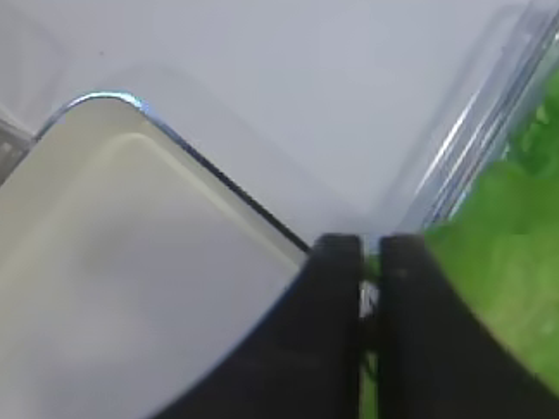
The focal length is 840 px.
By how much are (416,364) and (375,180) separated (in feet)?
0.824

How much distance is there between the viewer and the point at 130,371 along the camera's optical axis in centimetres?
35.4

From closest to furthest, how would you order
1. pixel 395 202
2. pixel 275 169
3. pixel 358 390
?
1. pixel 358 390
2. pixel 395 202
3. pixel 275 169

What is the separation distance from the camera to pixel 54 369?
14.49 inches

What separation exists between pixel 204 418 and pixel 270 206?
273mm

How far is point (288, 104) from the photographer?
35.3 centimetres

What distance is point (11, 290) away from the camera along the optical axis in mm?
385

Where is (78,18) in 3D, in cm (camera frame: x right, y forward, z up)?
(-9.4, 40.5, 9.1)

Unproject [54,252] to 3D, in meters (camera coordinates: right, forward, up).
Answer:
(-0.096, 0.381, -0.018)

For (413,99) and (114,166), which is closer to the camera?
(413,99)

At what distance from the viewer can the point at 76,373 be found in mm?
364

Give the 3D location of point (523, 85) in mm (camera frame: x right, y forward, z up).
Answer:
(74, 247, 37)

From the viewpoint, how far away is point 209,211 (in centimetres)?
35.6

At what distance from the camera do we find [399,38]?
339 mm

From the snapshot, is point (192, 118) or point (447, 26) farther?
point (192, 118)

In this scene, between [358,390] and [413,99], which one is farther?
[413,99]

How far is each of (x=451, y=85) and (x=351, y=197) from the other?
6.0 centimetres

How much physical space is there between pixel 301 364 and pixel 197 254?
0.895 feet

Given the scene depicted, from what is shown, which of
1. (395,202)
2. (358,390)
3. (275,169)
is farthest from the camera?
(275,169)

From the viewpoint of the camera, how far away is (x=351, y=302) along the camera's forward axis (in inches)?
3.83

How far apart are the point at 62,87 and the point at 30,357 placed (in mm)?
120

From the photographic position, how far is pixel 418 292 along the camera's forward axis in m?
0.098

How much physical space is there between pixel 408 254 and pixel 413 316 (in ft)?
0.059
